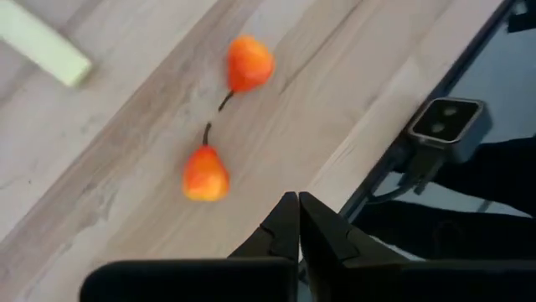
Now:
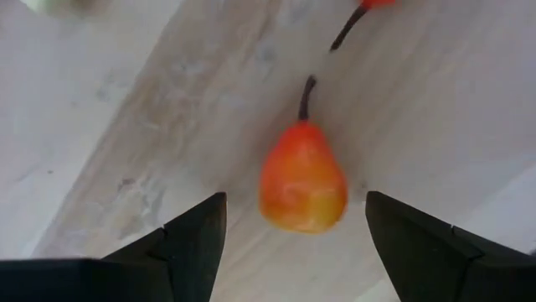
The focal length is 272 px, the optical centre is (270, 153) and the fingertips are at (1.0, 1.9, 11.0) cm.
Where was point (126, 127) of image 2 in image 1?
[97, 149]
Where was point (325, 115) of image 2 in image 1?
[216, 143]
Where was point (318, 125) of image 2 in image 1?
[213, 148]
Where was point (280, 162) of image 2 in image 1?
[196, 163]
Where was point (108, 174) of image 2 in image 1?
[76, 182]
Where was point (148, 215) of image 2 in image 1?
[102, 210]
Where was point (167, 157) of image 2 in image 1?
[121, 168]
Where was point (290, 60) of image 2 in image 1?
[197, 115]
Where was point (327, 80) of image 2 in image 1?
[217, 126]
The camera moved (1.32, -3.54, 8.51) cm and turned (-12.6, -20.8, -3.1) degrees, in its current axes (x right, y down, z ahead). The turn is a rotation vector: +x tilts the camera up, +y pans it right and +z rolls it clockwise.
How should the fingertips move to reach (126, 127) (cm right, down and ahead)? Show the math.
Same point in image 1: (97, 149)
Lens distortion: small
Corrected for the turn = (97, 149) rotated by (12.6, 20.8, 3.1) degrees = (213, 86)
Shift in x = 213 − 126 = 87 px
Pixels from centre = 213 − 270 = -57 px
Depth = (focal length × move right − pixels from centre × move ahead) ÷ shift = (272 × 1.32 − (-57) × 8.51) ÷ 87 = (359.04 − (-485.07)) ÷ 87 = 844.11 ÷ 87 = 9.7 cm
Right of the camera = (x − centre x) × depth ÷ focal length = (126 − 270) × 9.7 ÷ 272 = -5.1 cm
Down from the camera = (y − centre y) × depth ÷ focal length = (127 − 153) × 9.7 ÷ 272 = -0.9 cm
Offset = (right, down, depth) − fingertips = (-5.1, -0.9, 9.7) − (1.0, 1.9, 11.0) = (-6.1, -2.8, -1.3) cm
Between the fingers? no
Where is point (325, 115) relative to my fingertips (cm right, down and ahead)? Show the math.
Same point in image 1: (216, 143)
Lens distortion: small
Corrected for the turn = (216, 143) rotated by (12.6, 20.8, 3.1) degrees = (318, 81)
Shift in y = 81 − 115 = -34 px
Pixels from centre = 81 − 153 = -72 px
Depth = (focal length × move down − pixels from centre × move ahead) ÷ shift = (272 × (-3.54) − (-72) × 8.51) ÷ (-34) = (-962.88 − (-612.72)) ÷ (-34) = -350.16 ÷ (-34) = 10.3 cm
Right of the camera = (x − centre x) × depth ÷ focal length = (325 − 270) × 10.3 ÷ 272 = 2.1 cm
Down from the camera = (y − centre y) × depth ÷ focal length = (115 − 153) × 10.3 ÷ 272 = -1.4 cm
Offset = (right, down, depth) − fingertips = (2.1, -1.4, 10.3) − (1.0, 1.9, 11.0) = (1.1, -3.3, -0.7) cm
Between the fingers? no
